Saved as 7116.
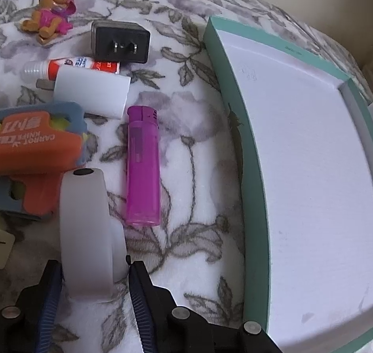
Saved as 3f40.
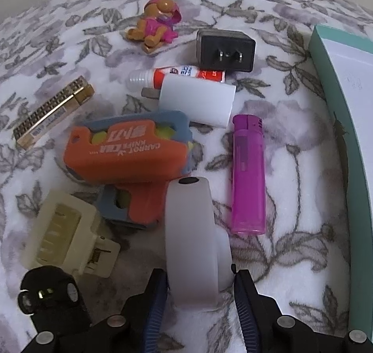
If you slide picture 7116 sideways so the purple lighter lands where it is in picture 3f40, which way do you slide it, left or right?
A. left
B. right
B. right
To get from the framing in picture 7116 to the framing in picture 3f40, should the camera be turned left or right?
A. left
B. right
A. left
